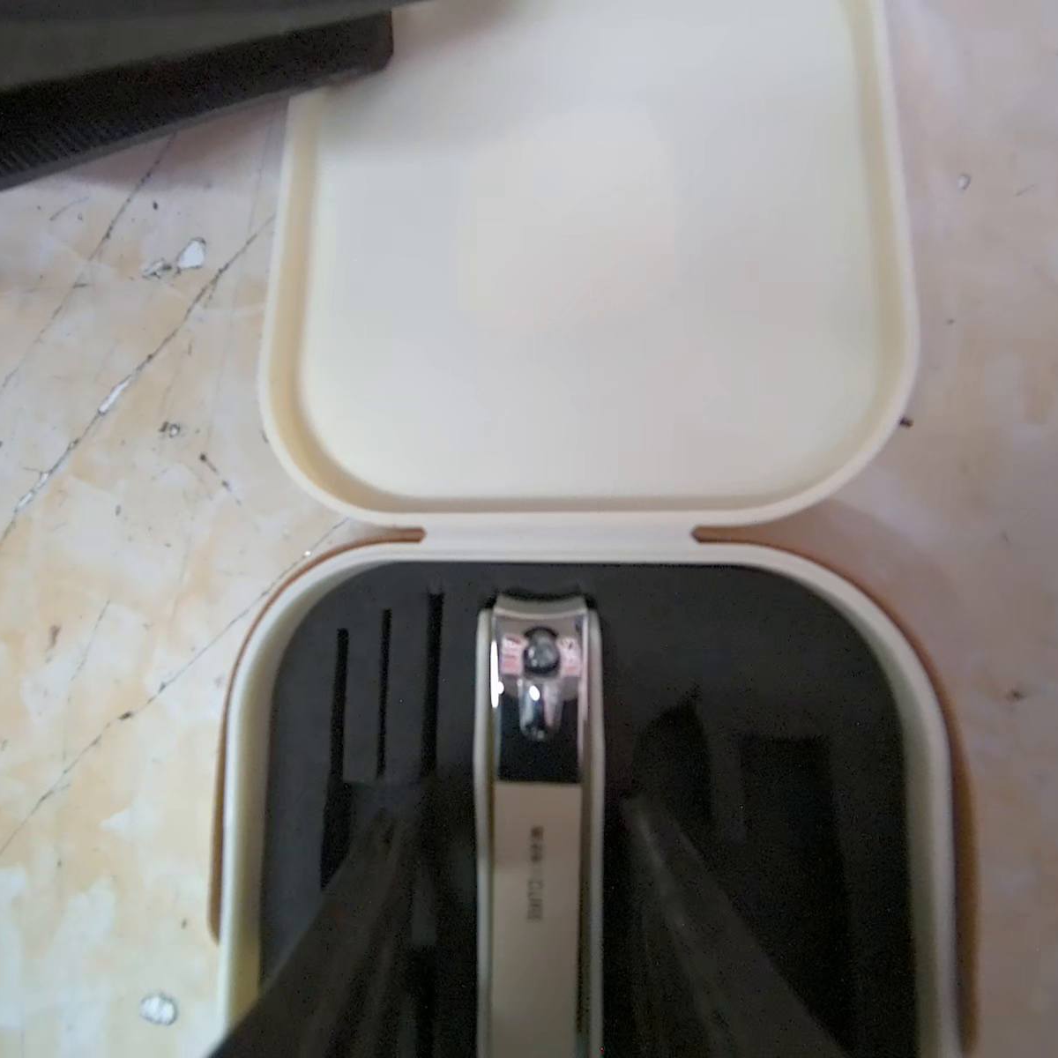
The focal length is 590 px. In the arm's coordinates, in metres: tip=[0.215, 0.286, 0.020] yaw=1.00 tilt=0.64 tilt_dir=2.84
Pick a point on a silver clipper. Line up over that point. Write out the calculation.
Silver clipper: pixel (541, 714)
Spot straight below the gripper: (509, 860)
Gap right in the picture ≈ 0.006 m
Gap up in the picture ≈ 0.022 m
Picture right, in the arm's axes = (cos(yaw), sin(yaw)) = (cos(1.00), sin(1.00)) = (0.540, 0.841)
Picture up, in the arm's axes = (-sin(yaw), cos(yaw)) = (-0.841, 0.540)
Move = gap right × picture right + gap up × picture up = 0.006 × (0.540, 0.841) + 0.022 × (-0.841, 0.540) = (-0.015, 0.017) m
Goal = tip + move = (0.215, 0.286) + (-0.015, 0.017) = (0.200, 0.303) m
Distance to move = √((-0.015)² + 0.017²) = 0.023 m
Lined up to begin with (within 0.02 m)? 0.023 ≥ 0.02, so no
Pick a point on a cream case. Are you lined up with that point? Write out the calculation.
Cream case: pixel (928, 780)
Spot straight below the gripper: (509, 860)
Gap right in the picture ≈ 0.068 m
Gap up in the picture ≈ 0.011 m
Picture right, in the arm's axes = (cos(yaw), sin(yaw)) = (cos(1.00), sin(1.00)) = (0.540, 0.841)
Picture up, in the arm's axes = (-sin(yaw), cos(yaw)) = (-0.841, 0.540)
Move = gap right × picture right + gap up × picture up = 0.068 × (0.540, 0.841) + 0.011 × (-0.841, 0.540) = (0.027, 0.063) m
Goal = tip + move = (0.215, 0.286) + (0.027, 0.063) = (0.242, 0.349) m
Distance to move = √(0.027² + 0.063²) = 0.069 m
Lined up (within 0.02 m)? 0.069 ≥ 0.02, so no
